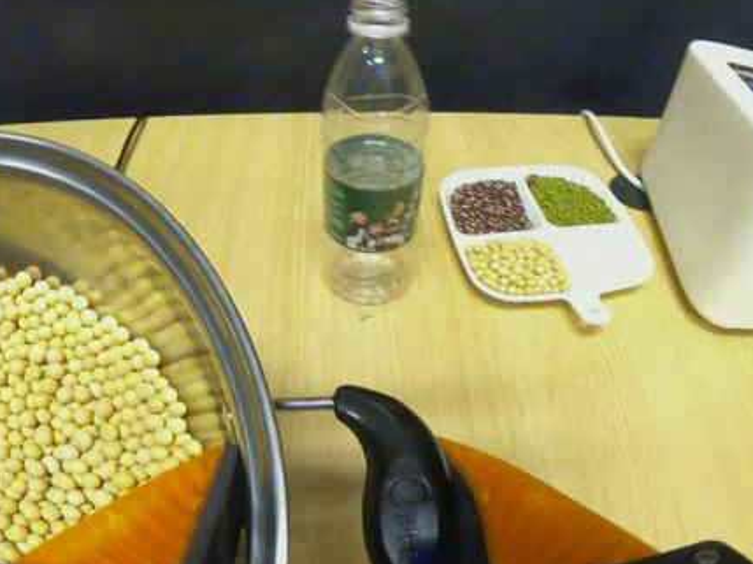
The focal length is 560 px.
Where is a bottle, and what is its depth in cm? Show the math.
Pixel: (378, 92)
Endpoints: (325, 146), (422, 146)
Apparent size = 422 - 325 = 97 px
True size ~ 4.9 cm
Depth = focal length * true size / apparent size = 560 * 4.9 / 97 = 28.3 cm
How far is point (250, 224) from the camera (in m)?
0.427
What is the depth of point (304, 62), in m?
0.568
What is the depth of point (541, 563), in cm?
7.4
